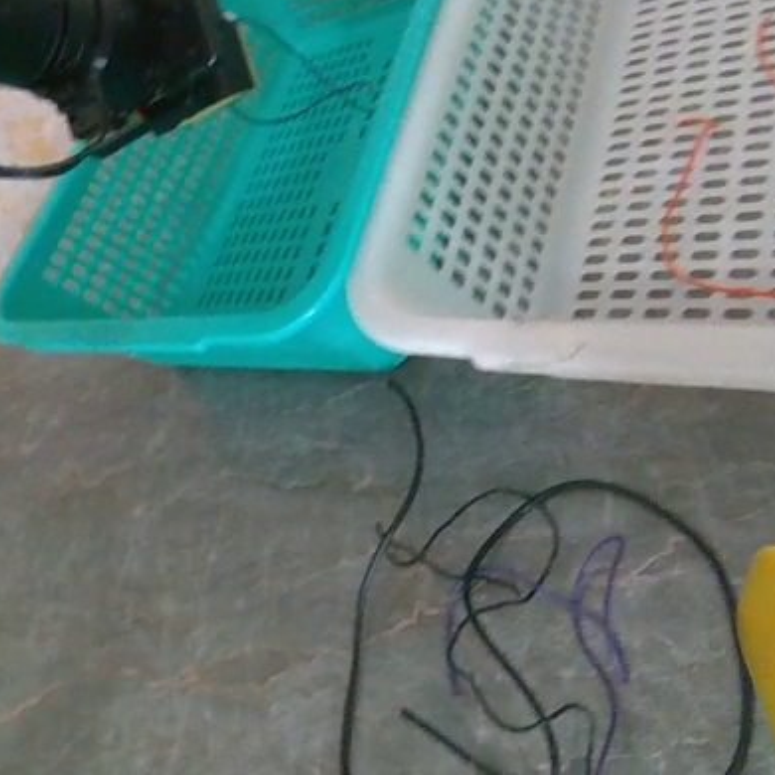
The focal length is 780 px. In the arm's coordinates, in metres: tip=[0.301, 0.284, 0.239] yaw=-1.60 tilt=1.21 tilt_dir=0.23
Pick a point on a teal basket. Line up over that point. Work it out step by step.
Teal basket: at (207, 269)
Spot straight below the gripper: below the image
Offset right in the image ≈ -0.248 m
Offset up in the image ≈ 0.307 m
Image right, in the arm's axes = (cos(yaw), sin(yaw)) = (cos(-1.60), sin(-1.60)) = (-0.029, -1.000)
Image up, in the arm's axes = (-sin(yaw), cos(yaw)) = (1.000, -0.029)
Move = offset right * image right + offset up * image up = -0.248 * (-0.029, -1.000) + 0.307 * (1.000, -0.029) = (0.314, 0.239) m
Goal = tip + move = (0.301, 0.284) + (0.314, 0.239) = (0.615, 0.523) m
Distance to move = sqrt(0.314^2 + 0.239^2) = 0.395 m
Lined up before the move (within 0.02 m)? 0.395 >= 0.02, so no
